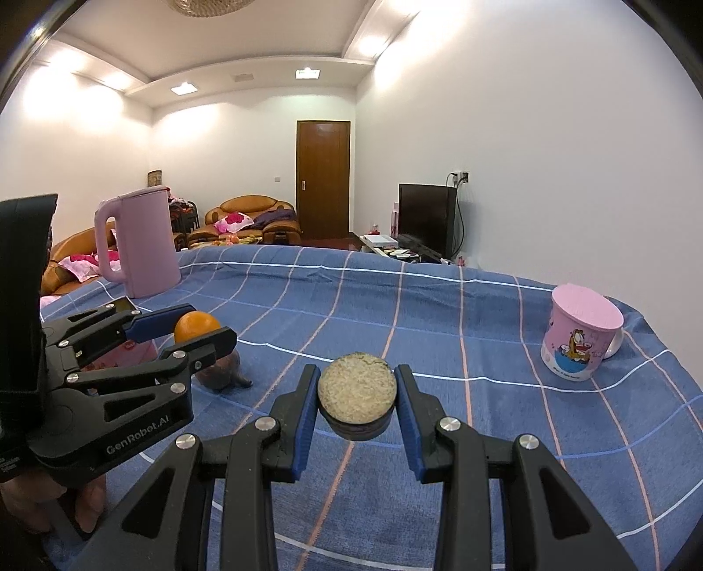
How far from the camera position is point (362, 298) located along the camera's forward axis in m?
0.389

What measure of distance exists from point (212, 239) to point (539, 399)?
3573 millimetres

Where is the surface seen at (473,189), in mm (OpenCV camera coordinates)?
(711, -676, 1402)

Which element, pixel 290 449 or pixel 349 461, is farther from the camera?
pixel 349 461

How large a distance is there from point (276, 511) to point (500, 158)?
1.553 meters

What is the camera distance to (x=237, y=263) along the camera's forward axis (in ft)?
1.550

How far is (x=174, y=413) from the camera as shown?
0.086m

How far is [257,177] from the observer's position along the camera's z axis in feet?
12.486

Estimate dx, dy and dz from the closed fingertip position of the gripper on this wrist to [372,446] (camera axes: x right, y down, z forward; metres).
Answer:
(0.012, 0.070, 0.050)

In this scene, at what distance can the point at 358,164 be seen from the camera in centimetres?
383.0

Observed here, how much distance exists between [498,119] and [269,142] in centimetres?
370.6

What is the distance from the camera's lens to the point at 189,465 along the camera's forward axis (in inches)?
2.04

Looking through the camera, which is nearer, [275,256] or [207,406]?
[207,406]

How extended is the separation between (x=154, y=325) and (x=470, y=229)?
1.666 m

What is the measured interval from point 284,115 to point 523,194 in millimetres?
4019

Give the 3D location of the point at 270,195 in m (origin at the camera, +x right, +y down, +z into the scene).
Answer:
(-1.356, -1.719, 3.974)

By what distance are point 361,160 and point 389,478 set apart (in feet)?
13.612

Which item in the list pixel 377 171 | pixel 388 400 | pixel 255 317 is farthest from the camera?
pixel 377 171

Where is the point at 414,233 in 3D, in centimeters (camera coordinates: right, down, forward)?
(44.4, -51.1, 193.4)

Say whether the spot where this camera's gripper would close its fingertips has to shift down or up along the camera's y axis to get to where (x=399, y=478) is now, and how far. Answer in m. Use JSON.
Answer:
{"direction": "down", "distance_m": 0.082}

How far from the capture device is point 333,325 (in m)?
0.347

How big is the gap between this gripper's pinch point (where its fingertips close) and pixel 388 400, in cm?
3.0

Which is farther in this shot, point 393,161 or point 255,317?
point 393,161

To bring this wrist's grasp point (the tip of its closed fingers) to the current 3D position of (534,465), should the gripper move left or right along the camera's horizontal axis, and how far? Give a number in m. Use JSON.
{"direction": "right", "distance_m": 0.048}

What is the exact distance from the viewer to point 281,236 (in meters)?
3.264

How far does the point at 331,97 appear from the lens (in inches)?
139.10

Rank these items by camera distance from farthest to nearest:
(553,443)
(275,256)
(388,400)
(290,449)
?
(275,256) > (553,443) > (388,400) > (290,449)
